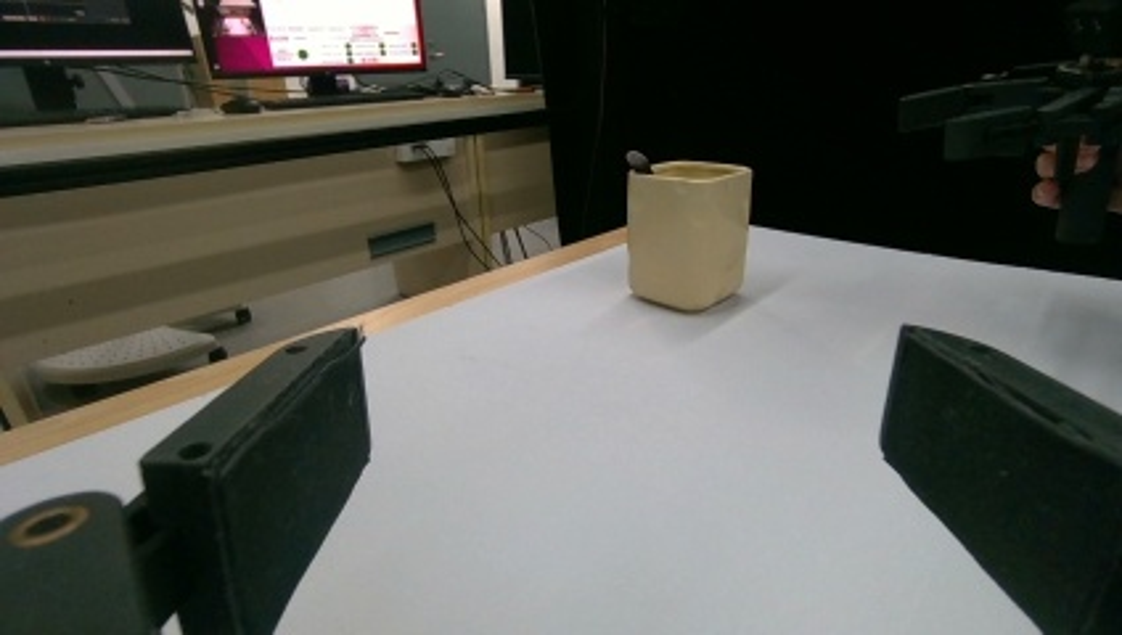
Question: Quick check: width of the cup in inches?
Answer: It measures about 3.8in.

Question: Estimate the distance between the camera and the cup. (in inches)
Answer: Its depth is about 17.0in.

